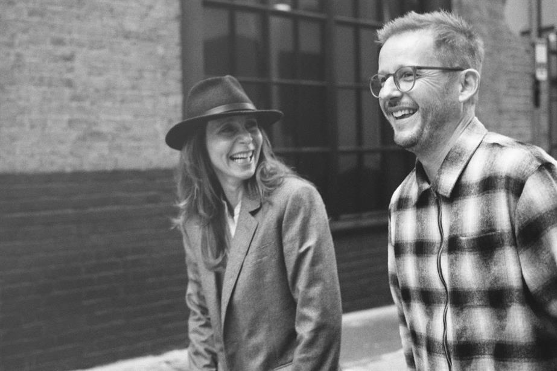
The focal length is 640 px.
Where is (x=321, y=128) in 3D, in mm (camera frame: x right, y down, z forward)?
(468, -617, 6902)

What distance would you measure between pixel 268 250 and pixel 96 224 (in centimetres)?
296

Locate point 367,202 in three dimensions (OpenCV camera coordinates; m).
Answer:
(1.02, 0.20, 7.33)

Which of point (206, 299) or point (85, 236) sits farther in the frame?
point (85, 236)

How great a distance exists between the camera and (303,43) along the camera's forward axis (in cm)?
672

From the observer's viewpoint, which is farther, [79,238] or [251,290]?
[79,238]

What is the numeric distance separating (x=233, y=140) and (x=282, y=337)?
87cm

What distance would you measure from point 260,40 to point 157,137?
158 centimetres

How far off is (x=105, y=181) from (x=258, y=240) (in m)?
2.95

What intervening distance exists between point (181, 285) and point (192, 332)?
9.29 feet

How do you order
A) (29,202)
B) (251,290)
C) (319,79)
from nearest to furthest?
1. (251,290)
2. (29,202)
3. (319,79)

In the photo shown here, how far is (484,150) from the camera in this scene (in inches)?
66.7

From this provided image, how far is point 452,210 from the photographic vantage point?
1700mm

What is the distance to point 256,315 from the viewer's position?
2490 millimetres

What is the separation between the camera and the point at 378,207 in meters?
7.45

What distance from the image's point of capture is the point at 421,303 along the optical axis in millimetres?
1801

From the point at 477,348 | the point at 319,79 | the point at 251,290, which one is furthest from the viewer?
the point at 319,79

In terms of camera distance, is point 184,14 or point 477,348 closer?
point 477,348

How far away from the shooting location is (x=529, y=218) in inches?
60.6

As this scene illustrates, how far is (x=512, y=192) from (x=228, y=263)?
1.30 meters

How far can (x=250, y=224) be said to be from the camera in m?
2.60

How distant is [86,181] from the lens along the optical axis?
5.09 metres

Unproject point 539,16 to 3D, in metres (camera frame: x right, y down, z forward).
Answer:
(2.95, -1.91, 7.26)
